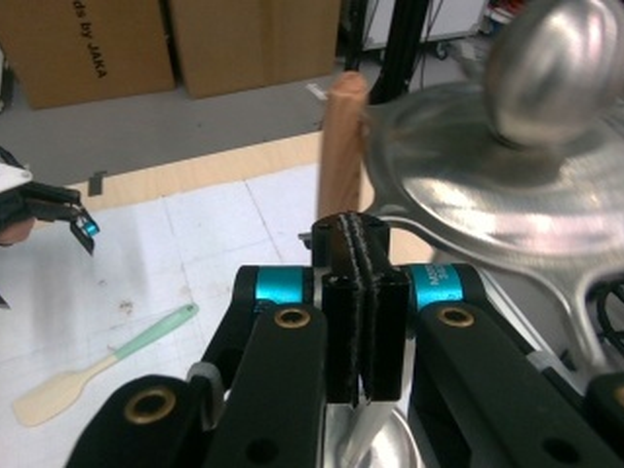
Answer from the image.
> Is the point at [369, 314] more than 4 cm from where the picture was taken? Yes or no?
Yes.
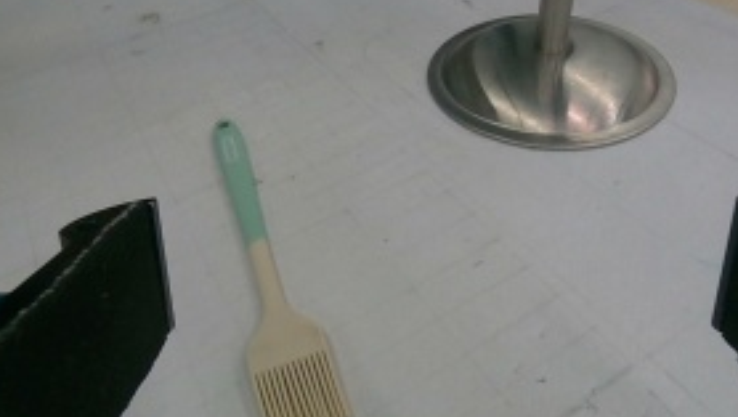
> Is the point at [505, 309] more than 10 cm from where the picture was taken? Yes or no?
Yes.
